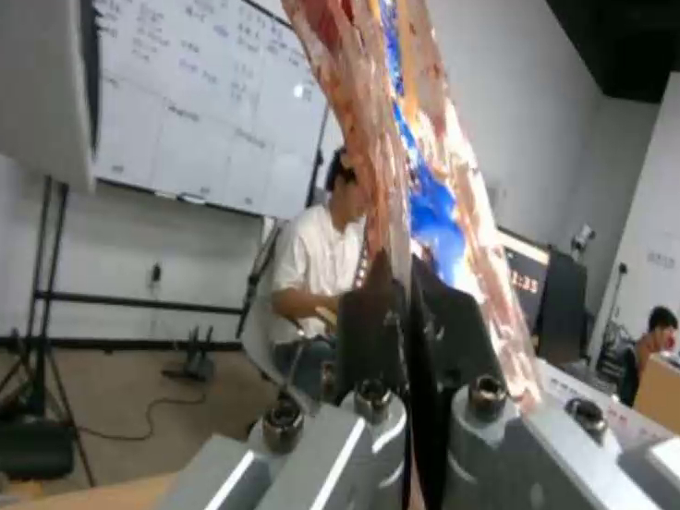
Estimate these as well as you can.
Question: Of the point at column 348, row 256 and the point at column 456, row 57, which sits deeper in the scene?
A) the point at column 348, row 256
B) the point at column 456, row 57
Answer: B

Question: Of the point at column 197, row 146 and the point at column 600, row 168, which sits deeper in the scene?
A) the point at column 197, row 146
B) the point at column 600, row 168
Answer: B

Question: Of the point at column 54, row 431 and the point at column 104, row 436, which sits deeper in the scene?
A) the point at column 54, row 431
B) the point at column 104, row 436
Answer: B

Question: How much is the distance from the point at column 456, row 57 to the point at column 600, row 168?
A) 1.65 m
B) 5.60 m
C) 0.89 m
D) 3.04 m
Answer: D

